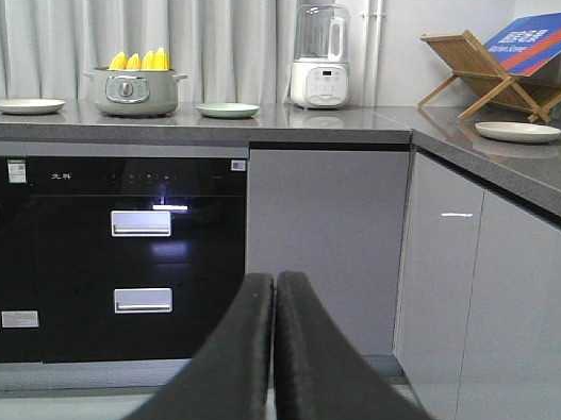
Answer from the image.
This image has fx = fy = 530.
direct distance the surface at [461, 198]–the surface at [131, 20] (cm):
138
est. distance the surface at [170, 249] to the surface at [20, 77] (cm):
97
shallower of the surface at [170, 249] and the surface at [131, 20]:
surface at [170, 249]
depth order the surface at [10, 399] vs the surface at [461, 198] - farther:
surface at [10, 399]
